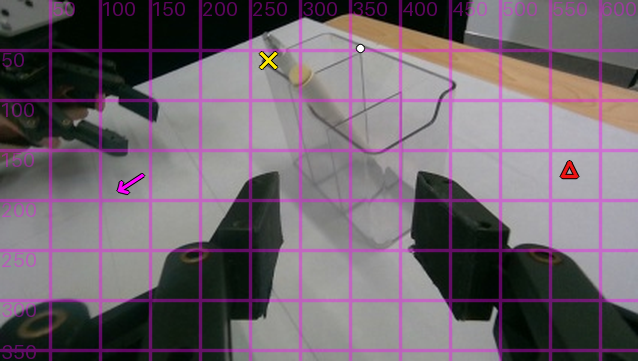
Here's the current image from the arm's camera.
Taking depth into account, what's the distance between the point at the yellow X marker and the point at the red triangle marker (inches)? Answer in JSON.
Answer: {"estimate_in": 9.4}
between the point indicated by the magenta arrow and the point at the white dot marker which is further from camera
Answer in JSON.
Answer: {"estimate": "point indicated by the magenta arrow"}
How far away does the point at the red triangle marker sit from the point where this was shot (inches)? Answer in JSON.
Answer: {"estimate_in": 9.7}
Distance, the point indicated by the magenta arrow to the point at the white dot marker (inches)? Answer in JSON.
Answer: {"estimate_in": 10.4}
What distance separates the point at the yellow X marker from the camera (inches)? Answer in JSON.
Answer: {"estimate_in": 9.3}
